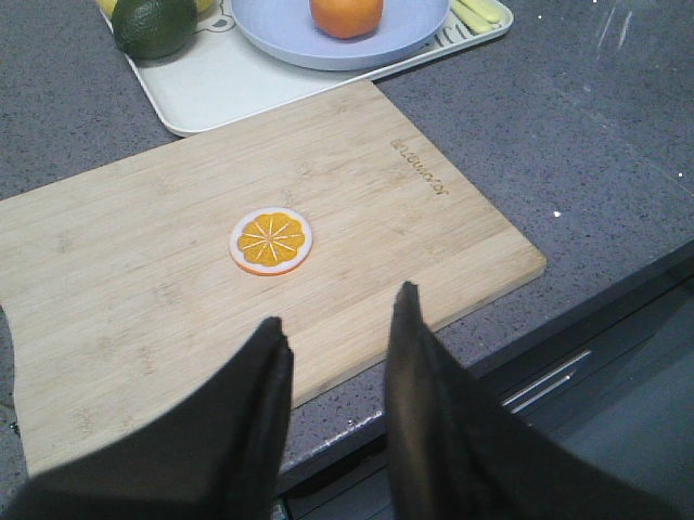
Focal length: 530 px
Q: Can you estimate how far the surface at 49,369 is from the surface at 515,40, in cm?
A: 50.3 centimetres
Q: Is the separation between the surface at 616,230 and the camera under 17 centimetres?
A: No
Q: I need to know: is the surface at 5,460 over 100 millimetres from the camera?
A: Yes
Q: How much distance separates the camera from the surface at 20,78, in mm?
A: 506 millimetres
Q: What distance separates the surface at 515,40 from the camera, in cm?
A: 54.9 centimetres
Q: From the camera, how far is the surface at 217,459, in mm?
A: 66 millimetres
